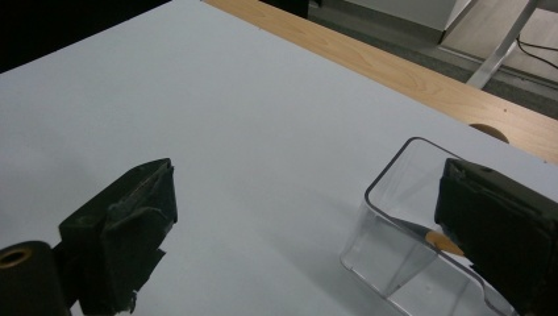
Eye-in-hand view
The white table sheet at (252, 119) appears at a camera distance of 33.2 cm.
The distance from the camera to the point at (133, 182) is 7.2 cm.
The camera sees the point at (117, 124) at a depth of 33.4 cm.
The estimated depth of the point at (454, 150) from the camera is 29.3 cm.
The distance between the lens and the point at (503, 246) is 6.9 cm.
